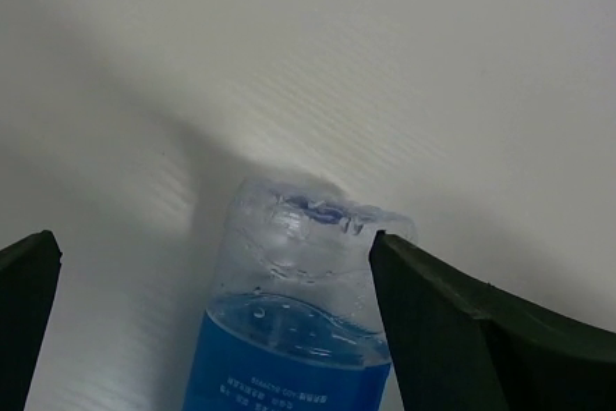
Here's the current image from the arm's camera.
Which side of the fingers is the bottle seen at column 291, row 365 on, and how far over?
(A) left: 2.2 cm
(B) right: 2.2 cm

(B)

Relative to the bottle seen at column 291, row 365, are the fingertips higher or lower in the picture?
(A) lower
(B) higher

(B)

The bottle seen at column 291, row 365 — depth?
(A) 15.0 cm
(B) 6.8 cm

(A)

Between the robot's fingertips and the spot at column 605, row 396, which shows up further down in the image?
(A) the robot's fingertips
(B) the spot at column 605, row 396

(B)

